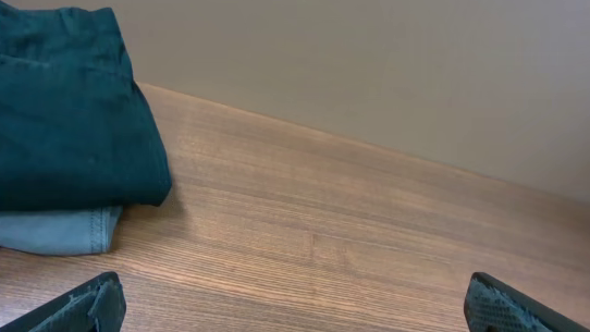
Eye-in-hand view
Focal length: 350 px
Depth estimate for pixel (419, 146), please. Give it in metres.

approximately 0.636 m

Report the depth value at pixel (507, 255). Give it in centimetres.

approximately 46.2 cm

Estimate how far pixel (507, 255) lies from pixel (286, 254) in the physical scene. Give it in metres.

approximately 0.313 m

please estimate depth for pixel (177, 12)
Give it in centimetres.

approximately 51.4 cm

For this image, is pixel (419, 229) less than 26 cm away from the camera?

no

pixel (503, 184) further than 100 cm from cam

no

